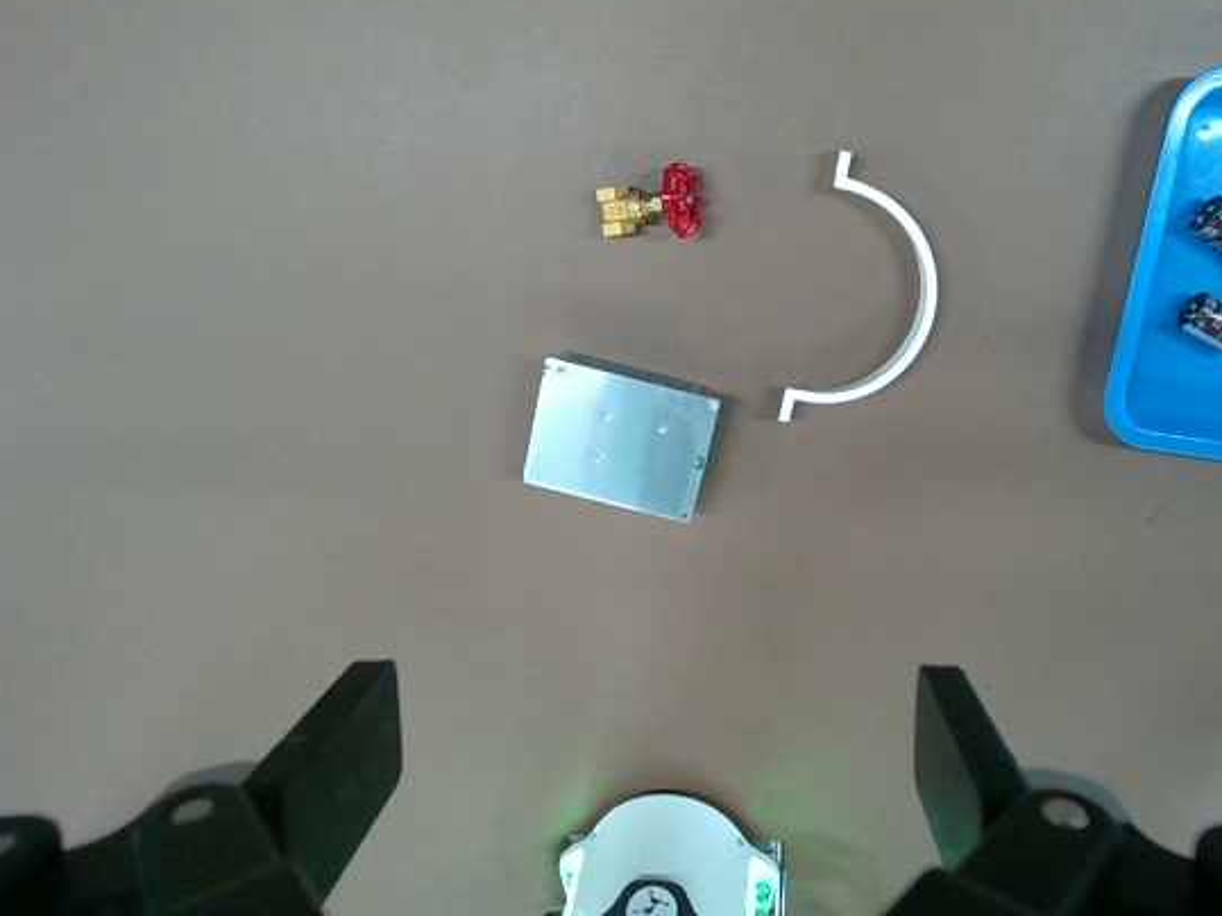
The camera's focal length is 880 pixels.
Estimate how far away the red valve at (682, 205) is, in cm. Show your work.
Actual span ≈ 4.7 cm
Opposite edges: (675, 164), (688, 233)
Span in pixels = √((688 - 675)² + (233 - 164)²) = 70 px
Depth = focal length × actual span / span in pixels = 880 × 4.7 / 70 = 59.1 cm
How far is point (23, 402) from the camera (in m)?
0.704
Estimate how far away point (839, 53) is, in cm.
61.2
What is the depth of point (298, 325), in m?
0.677
